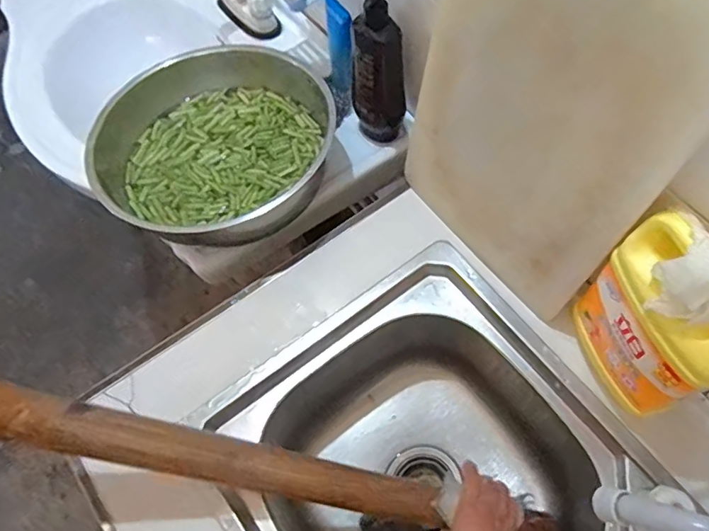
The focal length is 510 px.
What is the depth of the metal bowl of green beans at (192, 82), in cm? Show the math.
Edges: (85, 142), (332, 142)
Actual span ≈ 32.7 cm
Apparent span = 332 - 85 = 247 px
Depth = focal length * actual span / apparent span = 510 * 32.7 / 247 = 67.5 cm
